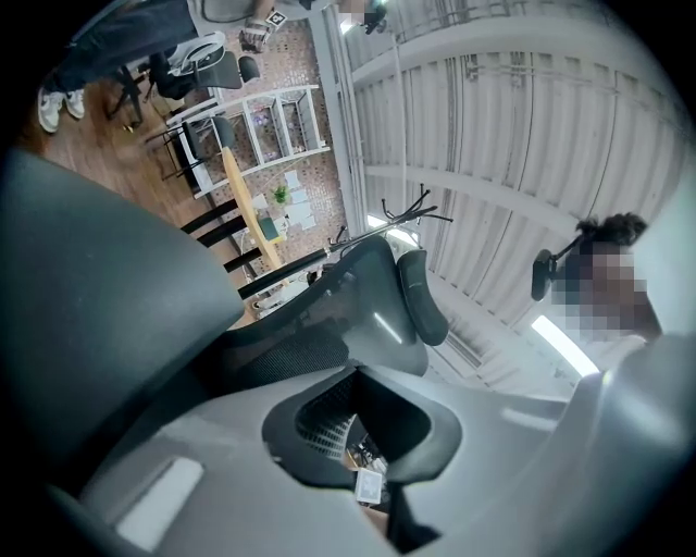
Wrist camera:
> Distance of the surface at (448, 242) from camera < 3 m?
Yep.
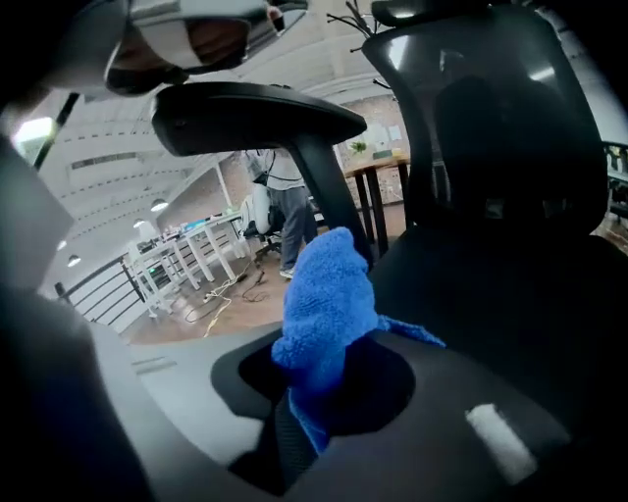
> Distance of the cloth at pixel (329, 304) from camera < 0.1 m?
Yep.
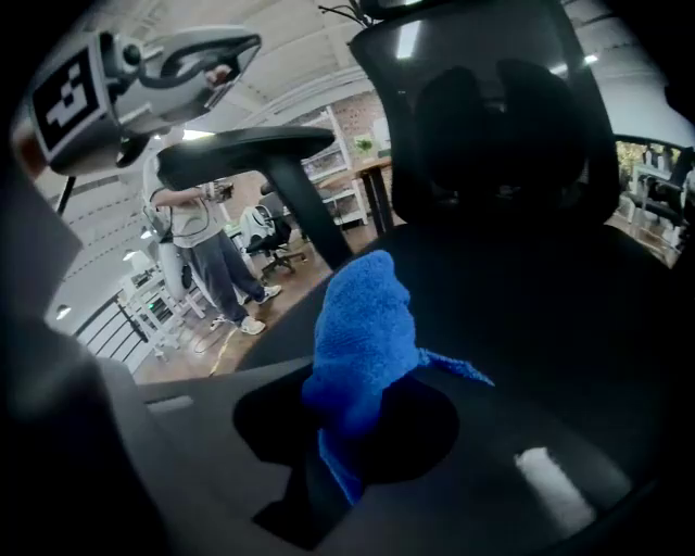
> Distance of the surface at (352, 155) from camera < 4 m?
Yep.
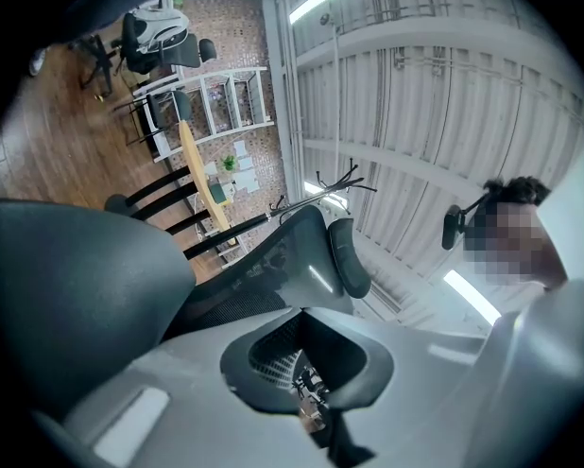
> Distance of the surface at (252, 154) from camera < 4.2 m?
Yep.
